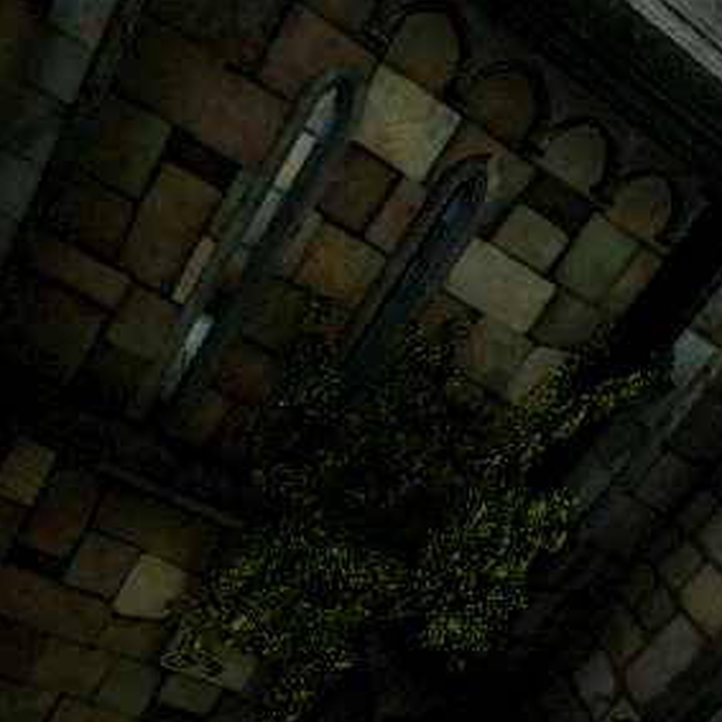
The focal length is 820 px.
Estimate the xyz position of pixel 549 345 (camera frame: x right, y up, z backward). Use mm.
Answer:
(1264, 75, -5635)

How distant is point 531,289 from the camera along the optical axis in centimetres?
546

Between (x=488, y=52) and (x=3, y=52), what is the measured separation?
8.38 ft

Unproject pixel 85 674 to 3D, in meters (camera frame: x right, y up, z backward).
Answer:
(-2.04, -2.33, -5.72)

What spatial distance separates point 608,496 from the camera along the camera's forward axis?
4.94m

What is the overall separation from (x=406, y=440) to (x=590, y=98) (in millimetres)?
2328

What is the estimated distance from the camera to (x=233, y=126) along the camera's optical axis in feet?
15.6

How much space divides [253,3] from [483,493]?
133 inches

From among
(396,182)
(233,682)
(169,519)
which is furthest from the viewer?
(233,682)

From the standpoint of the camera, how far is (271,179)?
16.1 ft

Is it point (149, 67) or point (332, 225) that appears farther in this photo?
point (332, 225)

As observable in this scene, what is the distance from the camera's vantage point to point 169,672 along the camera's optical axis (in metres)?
5.87

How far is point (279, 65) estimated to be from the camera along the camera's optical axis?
4.69 m

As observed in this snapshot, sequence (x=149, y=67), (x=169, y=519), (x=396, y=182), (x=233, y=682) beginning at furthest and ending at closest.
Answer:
(x=233, y=682) → (x=169, y=519) → (x=396, y=182) → (x=149, y=67)

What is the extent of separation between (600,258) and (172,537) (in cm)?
343

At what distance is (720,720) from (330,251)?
3394 mm

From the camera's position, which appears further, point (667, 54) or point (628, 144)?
point (628, 144)

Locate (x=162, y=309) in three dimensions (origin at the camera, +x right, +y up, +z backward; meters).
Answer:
(-1.24, 0.29, -5.06)

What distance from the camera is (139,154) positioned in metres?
4.72

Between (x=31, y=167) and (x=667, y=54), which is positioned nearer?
(x=31, y=167)

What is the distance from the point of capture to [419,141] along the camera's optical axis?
4984 mm

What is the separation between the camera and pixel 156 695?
5909mm

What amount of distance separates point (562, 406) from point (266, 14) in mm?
2891
